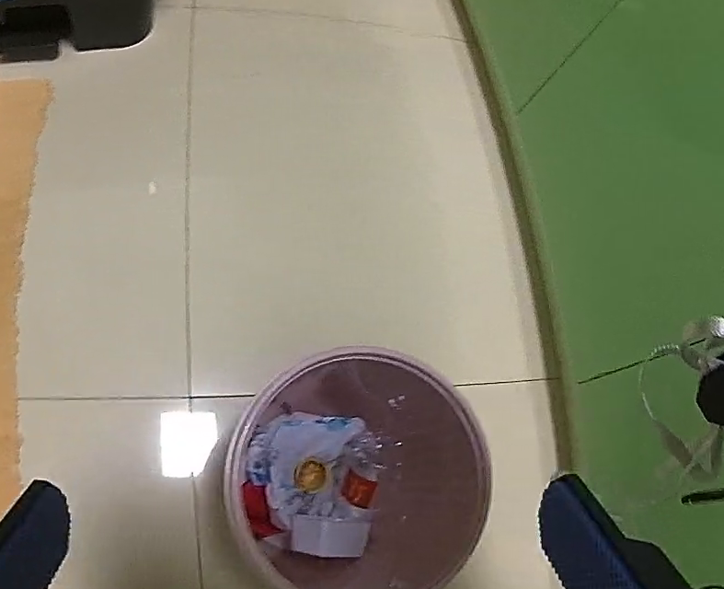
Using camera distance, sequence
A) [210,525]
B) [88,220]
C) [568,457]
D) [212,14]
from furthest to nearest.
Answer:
1. [212,14]
2. [568,457]
3. [88,220]
4. [210,525]

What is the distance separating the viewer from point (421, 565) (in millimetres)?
437

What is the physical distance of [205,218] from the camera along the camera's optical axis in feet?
2.155

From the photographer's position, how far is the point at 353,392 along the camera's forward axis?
0.507 metres

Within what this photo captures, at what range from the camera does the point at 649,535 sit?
52.1 centimetres

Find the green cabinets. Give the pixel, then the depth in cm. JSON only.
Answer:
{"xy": [713, 52], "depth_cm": 44.0}

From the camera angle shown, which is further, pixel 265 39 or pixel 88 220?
pixel 265 39

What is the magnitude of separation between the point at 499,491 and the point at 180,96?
25.98 inches

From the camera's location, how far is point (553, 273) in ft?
2.377

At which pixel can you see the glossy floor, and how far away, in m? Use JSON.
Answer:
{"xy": [347, 144], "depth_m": 0.757}

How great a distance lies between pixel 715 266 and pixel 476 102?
511mm

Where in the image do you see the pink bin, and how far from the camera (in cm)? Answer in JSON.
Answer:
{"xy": [446, 467], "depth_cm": 47.0}

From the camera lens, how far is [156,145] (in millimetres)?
668

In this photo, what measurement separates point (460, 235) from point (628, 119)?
0.931ft

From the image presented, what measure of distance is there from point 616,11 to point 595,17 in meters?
0.039

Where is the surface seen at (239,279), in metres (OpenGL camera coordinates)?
(-0.141, 0.018, -0.645)

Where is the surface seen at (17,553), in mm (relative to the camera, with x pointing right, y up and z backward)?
(-59, -45, -77)

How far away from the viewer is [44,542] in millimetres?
88

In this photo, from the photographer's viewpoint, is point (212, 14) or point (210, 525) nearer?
point (210, 525)

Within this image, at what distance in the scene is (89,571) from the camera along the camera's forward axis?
1.591 ft
